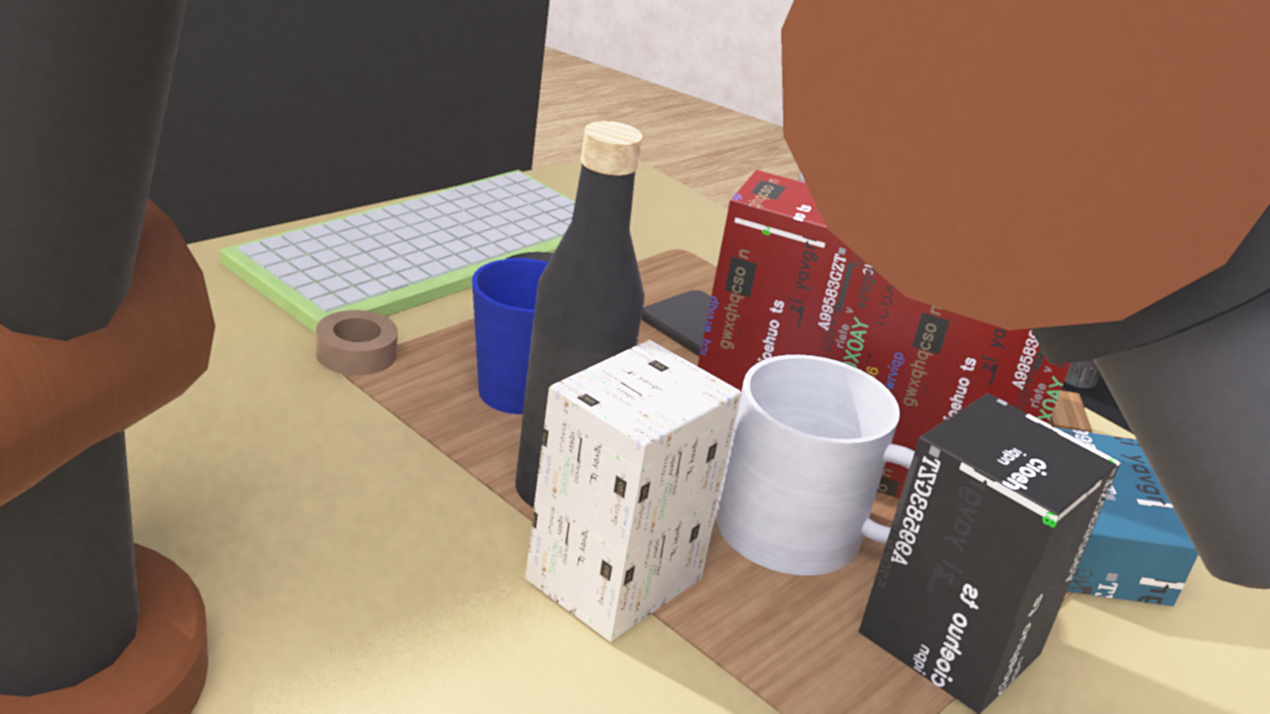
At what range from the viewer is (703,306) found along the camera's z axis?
0.98 m

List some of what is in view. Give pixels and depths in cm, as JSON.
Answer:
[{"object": "box", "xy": [629, 485], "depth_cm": 62.2}, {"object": "keyboard", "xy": [402, 248], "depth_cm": 98.3}]

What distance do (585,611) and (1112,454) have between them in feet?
1.20

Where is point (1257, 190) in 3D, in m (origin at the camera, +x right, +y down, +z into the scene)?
(0.124, -0.033, 0.255)

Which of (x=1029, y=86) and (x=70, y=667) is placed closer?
(x=1029, y=86)

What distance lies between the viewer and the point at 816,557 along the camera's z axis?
734mm

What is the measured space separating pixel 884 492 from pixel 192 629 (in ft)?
1.42

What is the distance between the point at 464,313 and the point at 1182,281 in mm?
718

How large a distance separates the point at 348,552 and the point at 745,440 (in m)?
0.23

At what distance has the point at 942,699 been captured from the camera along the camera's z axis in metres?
0.67

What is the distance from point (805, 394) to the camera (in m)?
0.78

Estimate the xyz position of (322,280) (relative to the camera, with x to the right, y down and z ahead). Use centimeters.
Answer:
(-22.7, -5.6, 92.7)

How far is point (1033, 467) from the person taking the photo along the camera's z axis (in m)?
0.63

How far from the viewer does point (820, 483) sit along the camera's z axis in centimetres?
70.6

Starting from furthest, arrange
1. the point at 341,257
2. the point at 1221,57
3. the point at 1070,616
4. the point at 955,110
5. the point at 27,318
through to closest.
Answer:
1. the point at 341,257
2. the point at 1070,616
3. the point at 27,318
4. the point at 955,110
5. the point at 1221,57

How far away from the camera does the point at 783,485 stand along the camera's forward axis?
2.335 ft

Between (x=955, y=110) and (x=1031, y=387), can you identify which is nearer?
(x=955, y=110)

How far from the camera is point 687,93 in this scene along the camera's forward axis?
3.85 m
